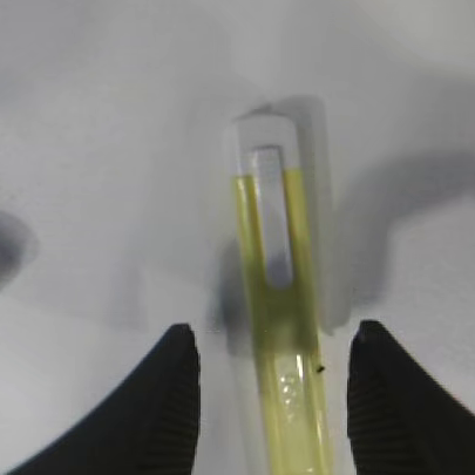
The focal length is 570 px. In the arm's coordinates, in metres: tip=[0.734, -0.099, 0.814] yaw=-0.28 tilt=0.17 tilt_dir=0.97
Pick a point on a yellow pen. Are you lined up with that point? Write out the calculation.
Yellow pen: pixel (283, 347)
Going straight down, the gripper lands at: (266, 312)
Error right in the picture ≈ 0.004 m
Error up in the picture ≈ -0.009 m
Picture right, in the arm's axes = (cos(yaw), sin(yaw)) = (cos(-0.28), sin(-0.28)) = (0.961, -0.276)
Picture up, in the arm's axes = (-sin(yaw), cos(yaw)) = (0.276, 0.961)
Move = error right × picture right + error up × picture up = 0.004 × (0.961, -0.276) + (-0.009) × (0.276, 0.961) = (0.001, -0.010) m
New position = tip + move = (0.734, -0.099) + (0.001, -0.010) = (0.735, -0.109) m
Distance to move = √(0.001² + (-0.010)²) = 0.010 m
Lined up (within 0.02 m)? 0.010 < 0.02, so yes
